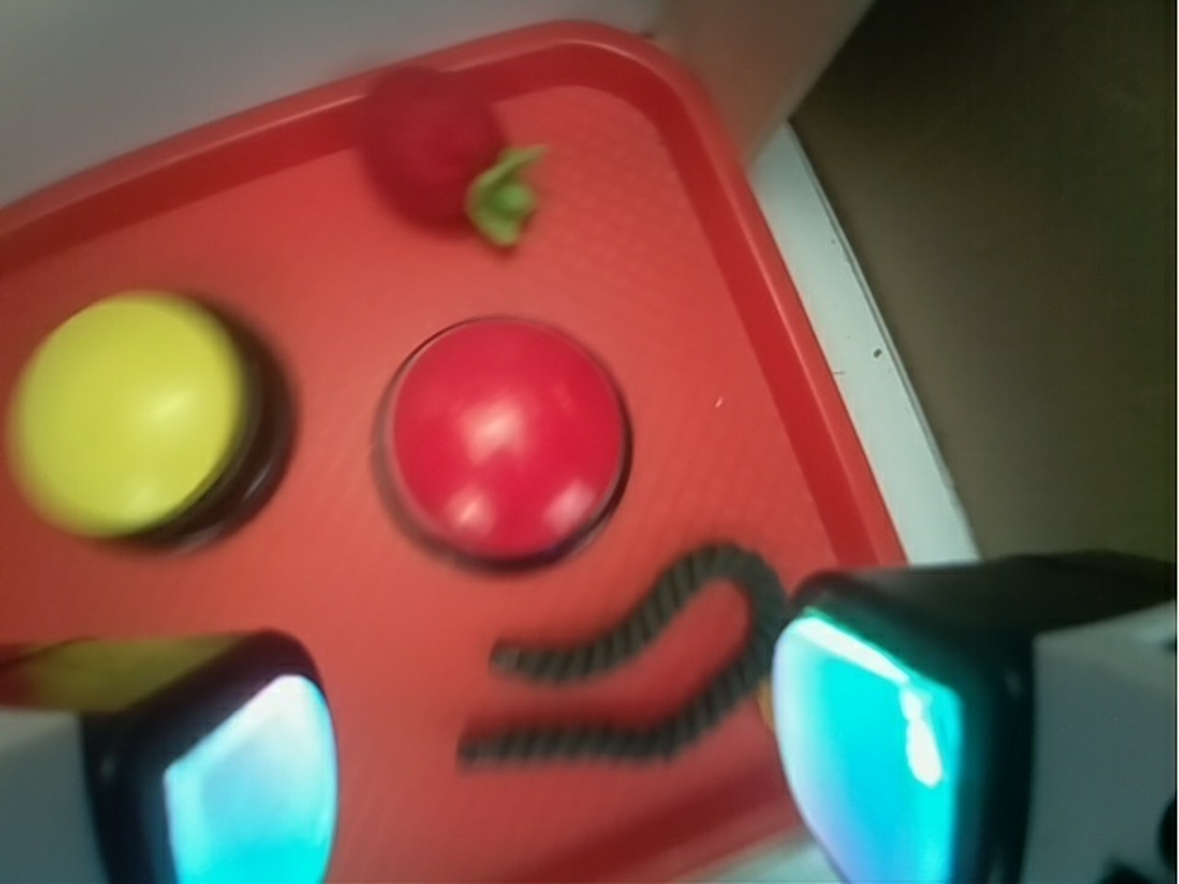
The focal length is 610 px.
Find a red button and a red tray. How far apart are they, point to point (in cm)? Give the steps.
Red button: pixel (505, 433), depth ≈ 17.5 cm
Red tray: pixel (251, 212), depth ≈ 21.4 cm
Gap in the image plane ≈ 12.6 cm
Depth gap = 21.4 - 17.5 = 3.9 cm
Distance = √(gap in the image plane² + depth gap²) = √(12.6² + 3.9²) = 13.2 cm
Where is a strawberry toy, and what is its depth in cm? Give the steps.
Pixel: (435, 151)
Edges: (427, 222), (471, 85)
Span in the image = √((471 - 427)² + (222 - 85)²) = 144 px
Physical span ≈ 4.5 cm
Depth = focal length × physical span / span in the image = 610 × 4.5 / 144 = 19.1 cm
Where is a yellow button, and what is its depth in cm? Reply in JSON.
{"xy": [129, 404], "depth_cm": 17.1}
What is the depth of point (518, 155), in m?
0.188
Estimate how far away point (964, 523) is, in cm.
22.8
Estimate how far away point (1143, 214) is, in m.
0.131
